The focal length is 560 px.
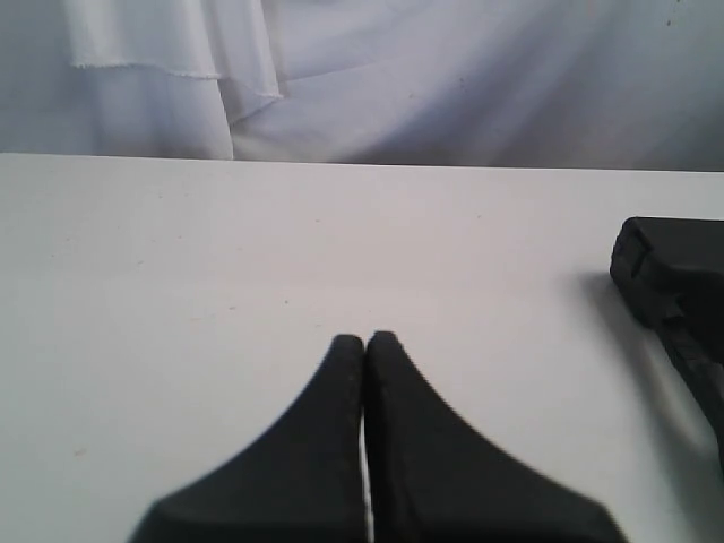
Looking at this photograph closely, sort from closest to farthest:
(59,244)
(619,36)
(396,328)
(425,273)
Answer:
(396,328)
(425,273)
(59,244)
(619,36)

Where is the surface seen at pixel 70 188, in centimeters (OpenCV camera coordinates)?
(-32.3, -6.5, 62.8)

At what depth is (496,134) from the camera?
866 mm

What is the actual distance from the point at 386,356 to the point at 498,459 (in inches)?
1.41

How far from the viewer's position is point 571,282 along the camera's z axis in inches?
18.54

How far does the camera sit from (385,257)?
504 millimetres

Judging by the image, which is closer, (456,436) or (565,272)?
(456,436)

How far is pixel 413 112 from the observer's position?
85.9cm

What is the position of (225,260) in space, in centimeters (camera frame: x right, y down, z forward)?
(-12.1, 1.3, 50.0)

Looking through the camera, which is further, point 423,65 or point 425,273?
point 423,65

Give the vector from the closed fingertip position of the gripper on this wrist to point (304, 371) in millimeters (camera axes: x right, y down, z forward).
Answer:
(-39, 54, 263)

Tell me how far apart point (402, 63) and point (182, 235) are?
0.453m

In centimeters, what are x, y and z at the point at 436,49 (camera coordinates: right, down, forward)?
(11.0, -28.6, 80.9)

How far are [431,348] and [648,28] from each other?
0.631 m

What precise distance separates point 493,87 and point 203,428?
665 mm

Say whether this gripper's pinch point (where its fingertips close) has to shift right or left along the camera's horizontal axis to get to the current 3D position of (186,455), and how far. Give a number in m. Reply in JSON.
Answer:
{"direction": "left", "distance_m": 0.103}

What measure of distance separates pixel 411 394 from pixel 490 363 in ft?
1.036

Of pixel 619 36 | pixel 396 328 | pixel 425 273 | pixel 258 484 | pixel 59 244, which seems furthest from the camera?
pixel 619 36

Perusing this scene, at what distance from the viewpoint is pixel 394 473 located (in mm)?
66

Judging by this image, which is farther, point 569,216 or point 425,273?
point 569,216

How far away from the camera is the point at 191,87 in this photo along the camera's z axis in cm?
82.8

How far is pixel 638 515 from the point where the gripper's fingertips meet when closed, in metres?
0.250

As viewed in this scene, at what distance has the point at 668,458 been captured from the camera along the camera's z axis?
0.323 m

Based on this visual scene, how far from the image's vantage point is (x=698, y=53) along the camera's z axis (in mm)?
786

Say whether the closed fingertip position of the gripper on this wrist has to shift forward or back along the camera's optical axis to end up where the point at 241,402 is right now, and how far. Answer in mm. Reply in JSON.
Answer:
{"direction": "forward", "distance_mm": 240}

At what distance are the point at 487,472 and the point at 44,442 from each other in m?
0.349

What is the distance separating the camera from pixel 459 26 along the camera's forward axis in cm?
79.0
